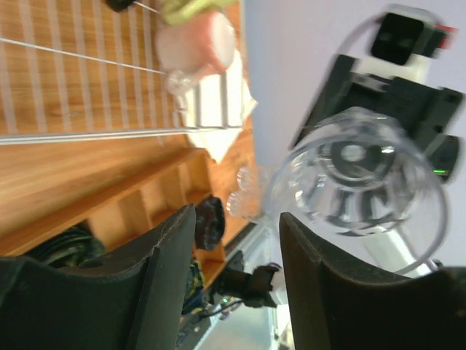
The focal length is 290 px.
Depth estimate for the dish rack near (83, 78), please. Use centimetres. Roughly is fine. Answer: 36 centimetres
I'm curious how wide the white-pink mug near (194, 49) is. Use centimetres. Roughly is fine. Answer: 8 centimetres
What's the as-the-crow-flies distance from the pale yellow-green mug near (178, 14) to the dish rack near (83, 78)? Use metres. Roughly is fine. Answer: 0.15 metres
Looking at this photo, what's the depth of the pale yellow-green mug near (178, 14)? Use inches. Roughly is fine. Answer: 15 inches
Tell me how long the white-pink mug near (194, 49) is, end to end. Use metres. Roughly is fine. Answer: 0.12 metres
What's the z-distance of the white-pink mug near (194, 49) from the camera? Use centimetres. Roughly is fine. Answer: 39 centimetres
